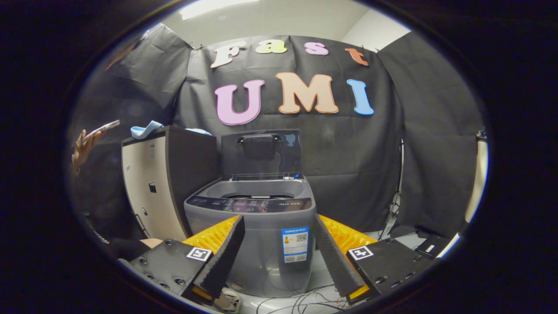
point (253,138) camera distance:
22.9 inches.
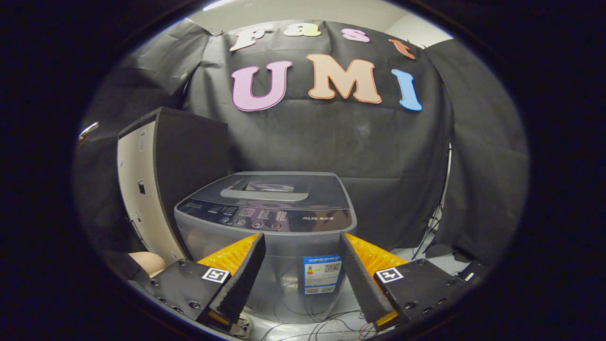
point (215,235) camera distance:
7.3 inches.
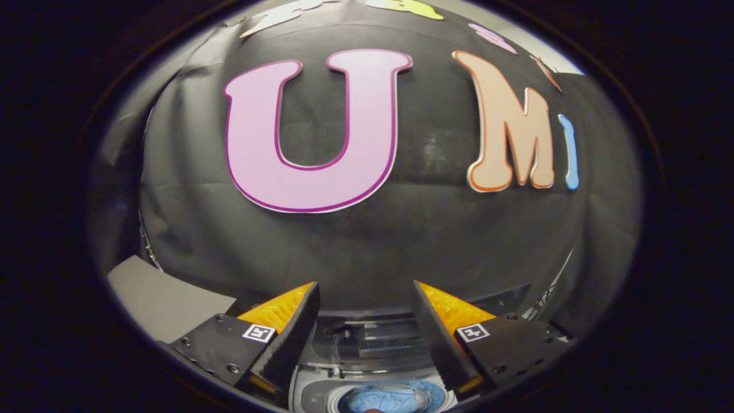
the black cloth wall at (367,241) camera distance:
11.3 inches.
